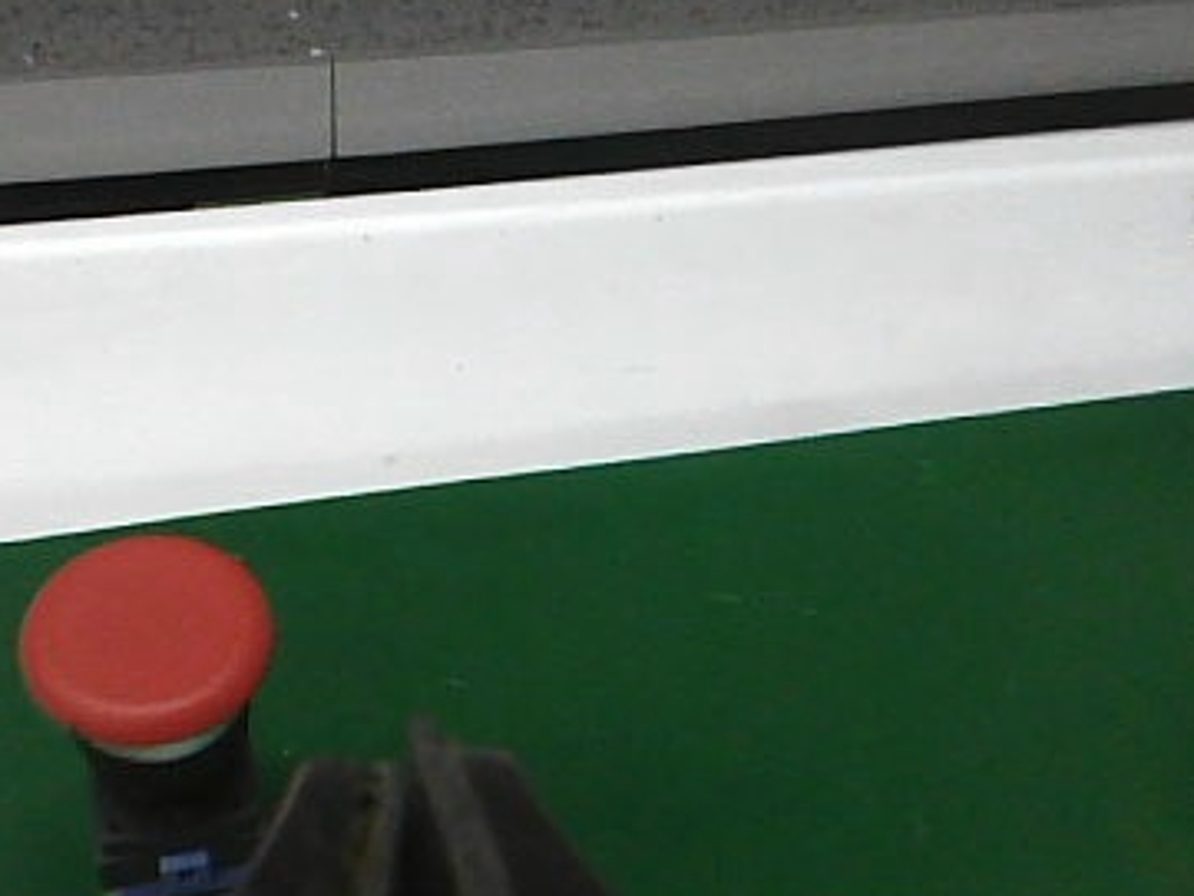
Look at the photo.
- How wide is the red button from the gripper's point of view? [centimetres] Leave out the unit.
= 3.7
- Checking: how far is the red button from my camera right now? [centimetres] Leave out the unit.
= 23.6
